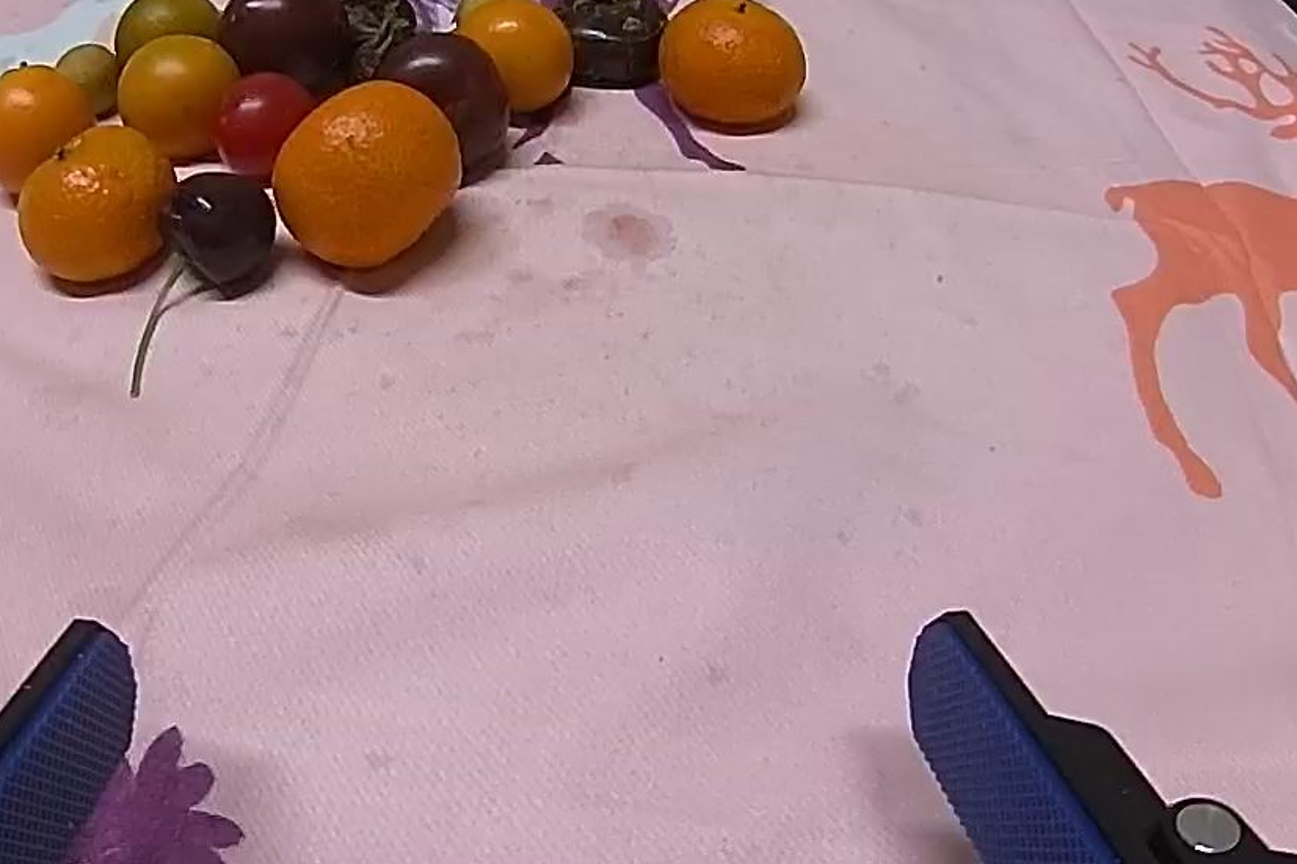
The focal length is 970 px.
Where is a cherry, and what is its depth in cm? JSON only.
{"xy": [218, 226], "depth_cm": 21.3}
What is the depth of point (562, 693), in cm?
13.9
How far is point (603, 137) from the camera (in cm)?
27.5
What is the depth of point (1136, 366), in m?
0.196
